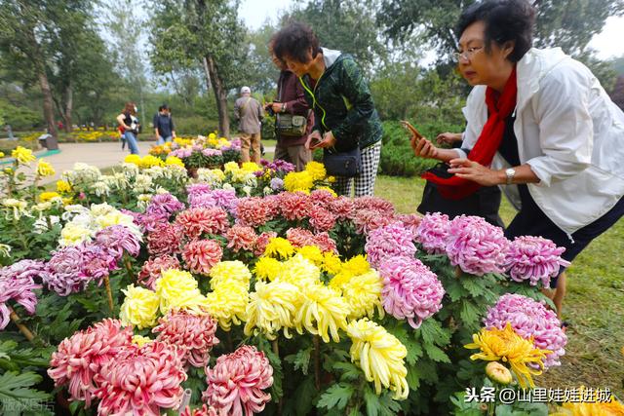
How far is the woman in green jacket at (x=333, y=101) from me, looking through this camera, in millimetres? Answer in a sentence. The range from the camera to the woman in green jacket at (x=333, y=101) is 1791 mm.
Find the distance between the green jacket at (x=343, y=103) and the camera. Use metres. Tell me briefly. The depth of the green jacket at (x=343, y=103) is 1.785 m.
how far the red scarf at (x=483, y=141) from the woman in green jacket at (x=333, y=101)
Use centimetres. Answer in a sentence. The red scarf at (x=483, y=141) and the woman in green jacket at (x=333, y=101) are 71.6 cm apart.
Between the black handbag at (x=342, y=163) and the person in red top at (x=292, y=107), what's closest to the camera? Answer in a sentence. Checking the black handbag at (x=342, y=163) against the person in red top at (x=292, y=107), the one with less depth is the black handbag.
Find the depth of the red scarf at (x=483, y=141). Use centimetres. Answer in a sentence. From where the picture was taken, the red scarf at (x=483, y=141) is about 137.1 cm away.
